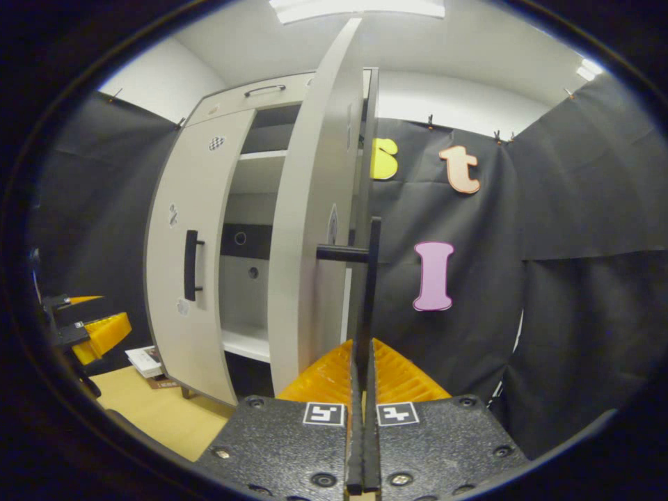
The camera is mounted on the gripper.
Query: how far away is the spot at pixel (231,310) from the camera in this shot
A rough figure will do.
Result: The depth is 28 inches.
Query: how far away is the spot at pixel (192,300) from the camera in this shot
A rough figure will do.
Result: The depth is 14 inches.
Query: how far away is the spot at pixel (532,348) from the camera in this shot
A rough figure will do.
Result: The depth is 23 inches.
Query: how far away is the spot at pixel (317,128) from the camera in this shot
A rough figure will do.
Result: The depth is 4 inches.
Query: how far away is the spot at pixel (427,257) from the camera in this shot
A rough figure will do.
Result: The depth is 32 inches.
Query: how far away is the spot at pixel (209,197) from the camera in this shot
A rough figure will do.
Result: The depth is 15 inches.
